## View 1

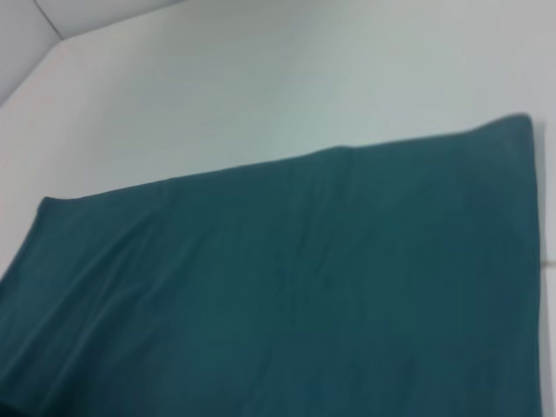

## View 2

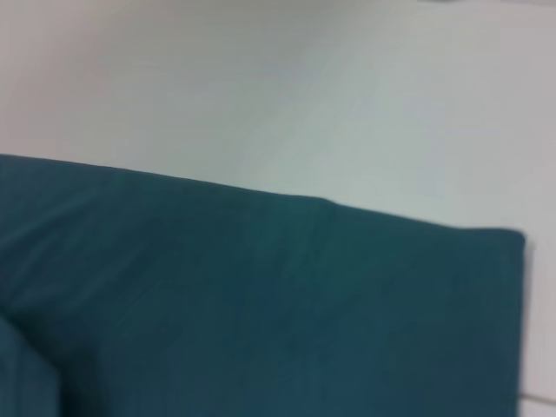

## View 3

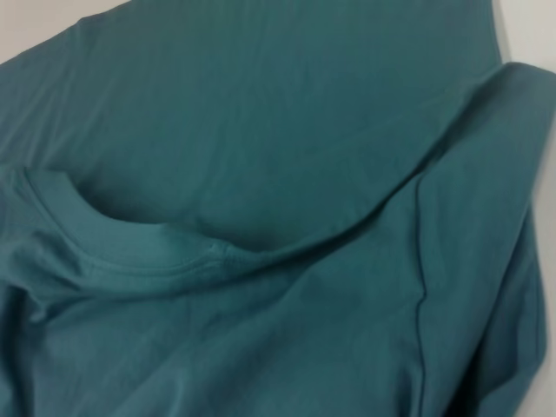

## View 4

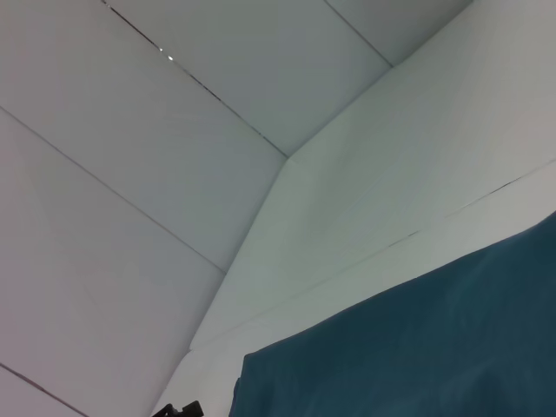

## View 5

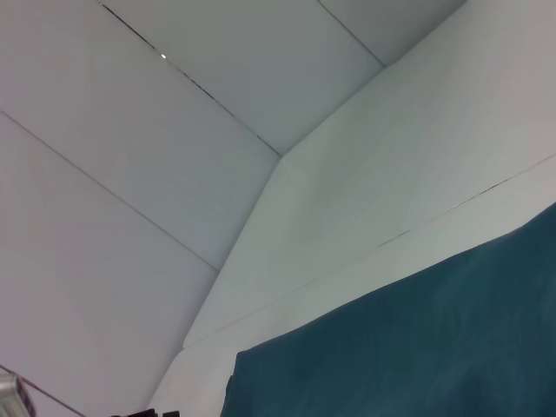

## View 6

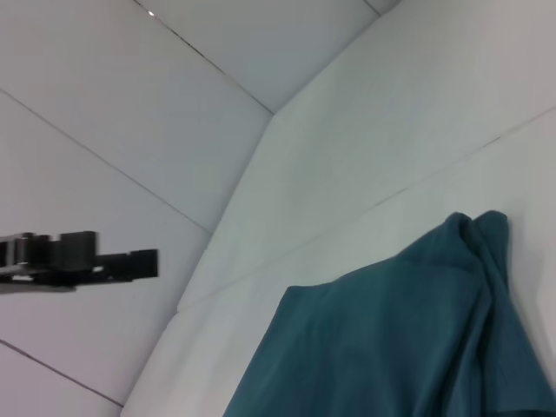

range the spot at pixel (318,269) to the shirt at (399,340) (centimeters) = 20.6
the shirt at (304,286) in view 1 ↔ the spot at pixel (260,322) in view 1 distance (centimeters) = 4.3
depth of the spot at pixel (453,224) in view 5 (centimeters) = 51.0
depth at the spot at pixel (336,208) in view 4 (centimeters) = 83.6
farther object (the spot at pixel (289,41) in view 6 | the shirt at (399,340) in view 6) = spot at pixel (289,41) in view 6
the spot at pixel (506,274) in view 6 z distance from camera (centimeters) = 35.5
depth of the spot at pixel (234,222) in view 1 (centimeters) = 48.6
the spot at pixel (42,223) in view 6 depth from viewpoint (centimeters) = 95.4
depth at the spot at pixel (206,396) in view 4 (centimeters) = 77.3
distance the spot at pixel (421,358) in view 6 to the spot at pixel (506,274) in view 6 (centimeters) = 8.1
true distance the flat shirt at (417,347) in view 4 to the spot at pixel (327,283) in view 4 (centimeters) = 24.5
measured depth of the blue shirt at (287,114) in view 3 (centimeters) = 33.4
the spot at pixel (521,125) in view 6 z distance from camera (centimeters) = 45.0
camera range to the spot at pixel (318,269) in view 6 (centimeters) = 59.7
